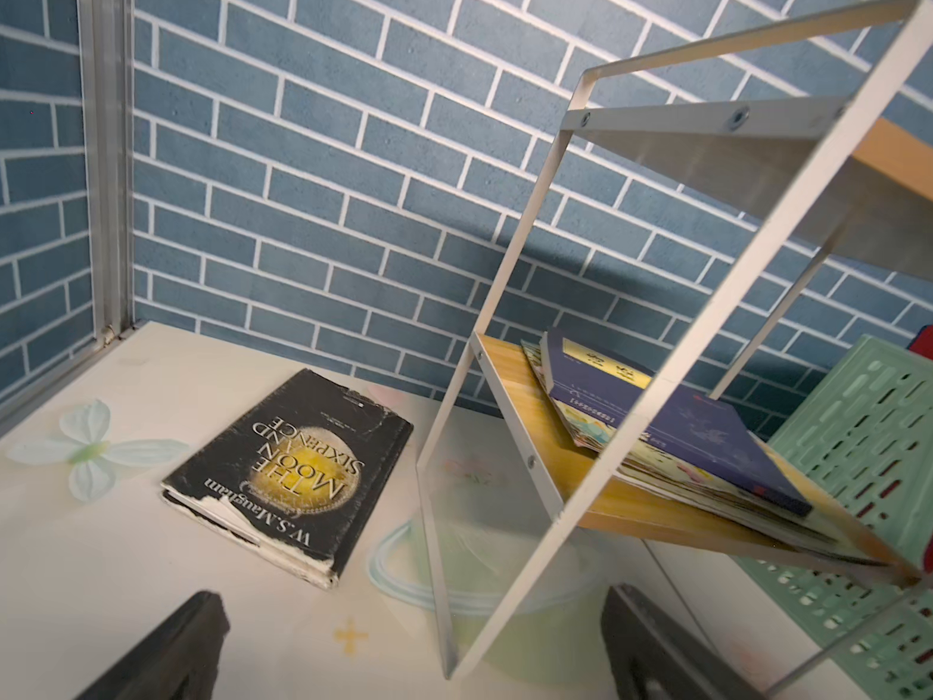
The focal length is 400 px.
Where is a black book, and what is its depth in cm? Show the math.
Pixel: (285, 482)
Edges: (226, 428), (372, 509)
Apparent size = sqrt((372 - 226)**2 + (509 - 428)**2) = 167 px
True size ~ 14.9 cm
Distance = focal length * true size / apparent size = 400 * 14.9 / 167 = 35.7 cm
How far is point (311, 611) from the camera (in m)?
0.28
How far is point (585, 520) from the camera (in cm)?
20.0
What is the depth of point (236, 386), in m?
0.46
